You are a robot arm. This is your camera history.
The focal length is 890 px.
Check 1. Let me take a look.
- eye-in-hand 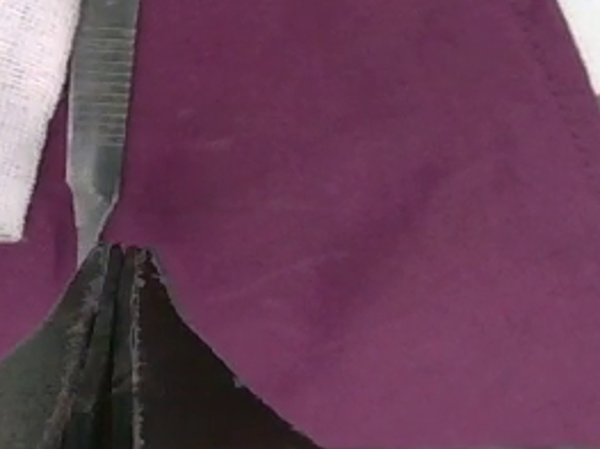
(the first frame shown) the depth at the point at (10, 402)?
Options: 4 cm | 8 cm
8 cm
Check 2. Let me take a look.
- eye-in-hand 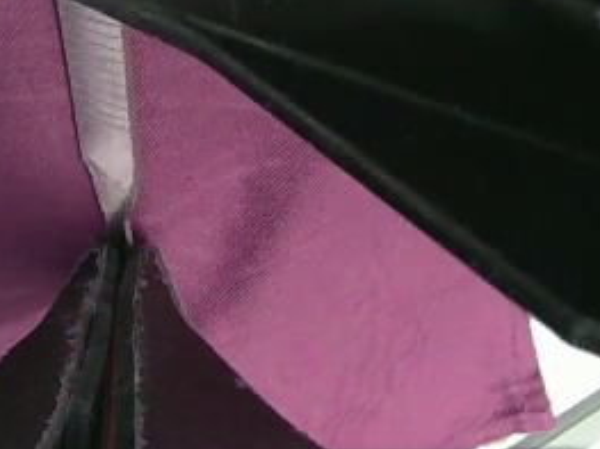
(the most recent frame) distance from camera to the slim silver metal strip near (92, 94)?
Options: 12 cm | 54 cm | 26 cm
12 cm
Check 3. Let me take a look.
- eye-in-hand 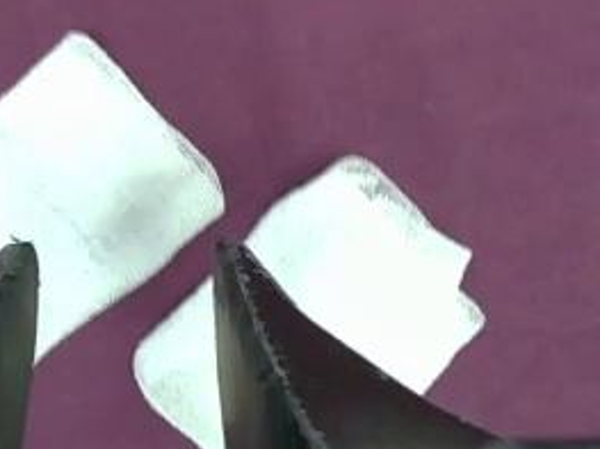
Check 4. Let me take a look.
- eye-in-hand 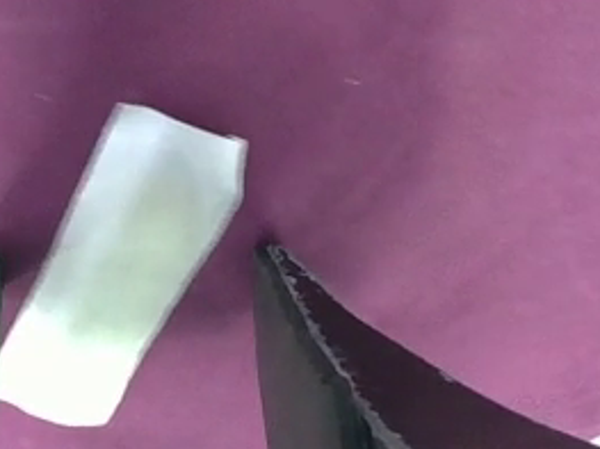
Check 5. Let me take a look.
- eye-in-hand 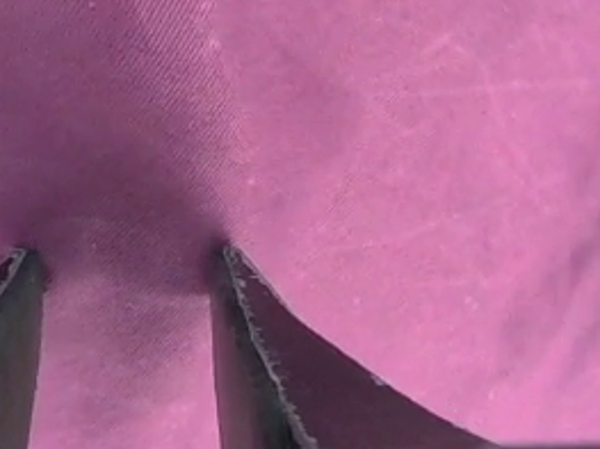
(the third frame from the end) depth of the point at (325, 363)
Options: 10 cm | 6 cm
10 cm
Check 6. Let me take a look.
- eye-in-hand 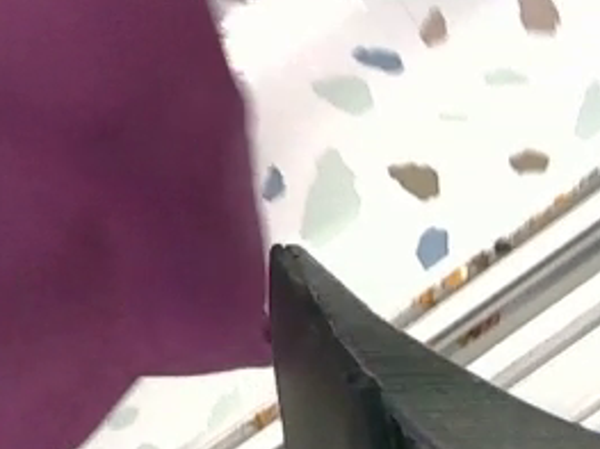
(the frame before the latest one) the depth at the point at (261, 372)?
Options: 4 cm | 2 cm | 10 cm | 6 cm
10 cm
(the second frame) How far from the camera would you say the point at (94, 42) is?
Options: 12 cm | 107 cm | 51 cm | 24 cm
12 cm
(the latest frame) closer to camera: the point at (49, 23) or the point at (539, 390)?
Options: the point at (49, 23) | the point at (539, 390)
the point at (49, 23)
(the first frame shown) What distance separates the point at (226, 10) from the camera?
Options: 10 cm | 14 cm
14 cm
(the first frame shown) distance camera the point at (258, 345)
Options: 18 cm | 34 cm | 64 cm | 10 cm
18 cm
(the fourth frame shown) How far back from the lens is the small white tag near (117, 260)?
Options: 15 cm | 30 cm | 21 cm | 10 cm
15 cm
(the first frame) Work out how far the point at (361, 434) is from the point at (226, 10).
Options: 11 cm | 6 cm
11 cm
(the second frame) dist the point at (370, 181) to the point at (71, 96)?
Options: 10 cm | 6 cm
6 cm
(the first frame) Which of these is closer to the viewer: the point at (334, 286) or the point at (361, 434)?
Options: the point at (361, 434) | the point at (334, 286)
the point at (334, 286)
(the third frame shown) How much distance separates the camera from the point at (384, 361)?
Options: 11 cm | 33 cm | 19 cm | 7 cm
19 cm
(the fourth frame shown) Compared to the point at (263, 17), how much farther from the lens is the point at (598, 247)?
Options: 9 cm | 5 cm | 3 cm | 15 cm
3 cm
